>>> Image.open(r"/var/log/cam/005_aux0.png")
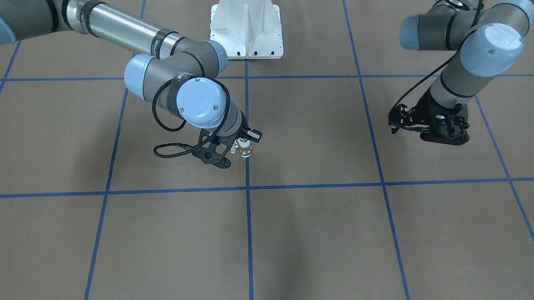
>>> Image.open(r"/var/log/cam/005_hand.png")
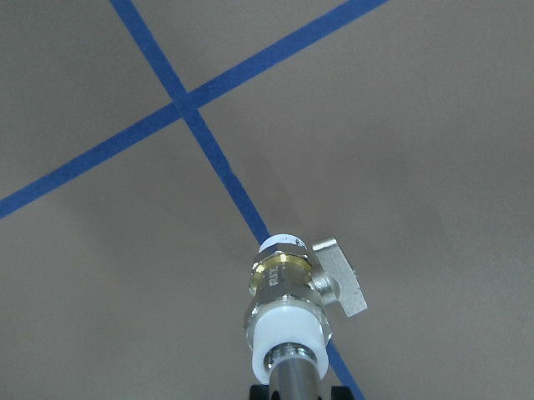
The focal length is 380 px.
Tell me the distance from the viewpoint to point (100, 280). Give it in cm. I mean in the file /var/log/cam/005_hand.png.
26

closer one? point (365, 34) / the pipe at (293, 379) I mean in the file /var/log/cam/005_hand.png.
pipe at (293, 379)

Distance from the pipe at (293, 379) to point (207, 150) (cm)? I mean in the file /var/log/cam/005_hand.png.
13

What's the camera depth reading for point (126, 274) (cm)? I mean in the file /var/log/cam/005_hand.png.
26

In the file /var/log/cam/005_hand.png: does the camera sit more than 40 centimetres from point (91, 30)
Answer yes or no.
No

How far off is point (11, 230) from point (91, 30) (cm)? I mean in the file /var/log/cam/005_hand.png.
14

